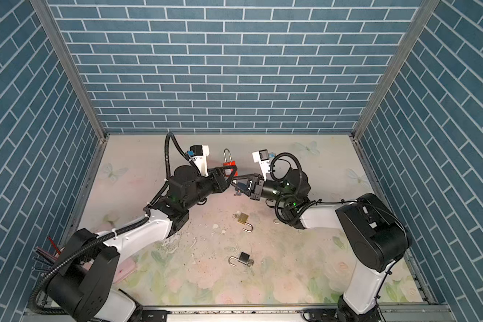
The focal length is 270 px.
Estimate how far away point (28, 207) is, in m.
0.79
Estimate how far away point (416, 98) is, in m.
0.90
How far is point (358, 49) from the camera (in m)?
0.96
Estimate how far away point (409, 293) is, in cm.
81.5
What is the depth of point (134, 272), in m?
0.84
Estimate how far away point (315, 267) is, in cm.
86.4
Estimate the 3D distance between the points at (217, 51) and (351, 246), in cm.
75.3
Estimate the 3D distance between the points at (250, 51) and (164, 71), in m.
0.33
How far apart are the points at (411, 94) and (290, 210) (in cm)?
62.2
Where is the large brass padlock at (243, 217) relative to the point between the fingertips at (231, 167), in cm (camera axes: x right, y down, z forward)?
5.0, 18.6, 14.8
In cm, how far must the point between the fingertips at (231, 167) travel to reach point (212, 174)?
11.0
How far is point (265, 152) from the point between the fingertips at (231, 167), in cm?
11.2
